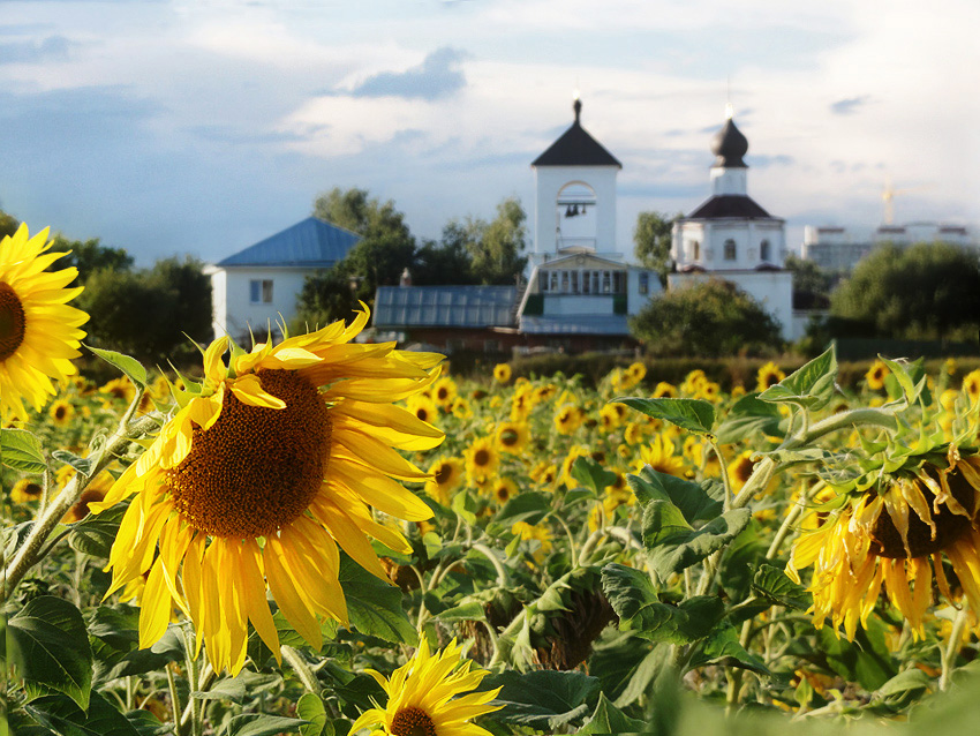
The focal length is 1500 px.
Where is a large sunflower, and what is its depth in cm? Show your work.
Location: (272, 488)
Opposite edges: (141, 644), (393, 346)
Apparent size = sqrt((393 - 141)^2 + (644 - 346)^2) = 390 px
True size: about 31.1 cm
Depth = focal length * true size / apparent size = 1500 * 31.1 / 390 = 119.6 cm
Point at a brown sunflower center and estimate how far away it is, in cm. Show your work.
Location: (255, 462)
Opposite edges: (193, 526), (319, 396)
Apparent size = sqrt((319 - 193)^2 + (526 - 396)^2) = 181 px
True size: about 14.5 cm
Depth = focal length * true size / apparent size = 1500 * 14.5 / 181 = 120.2 cm
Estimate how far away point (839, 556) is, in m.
1.216
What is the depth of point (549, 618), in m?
1.231
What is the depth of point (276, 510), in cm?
119.3
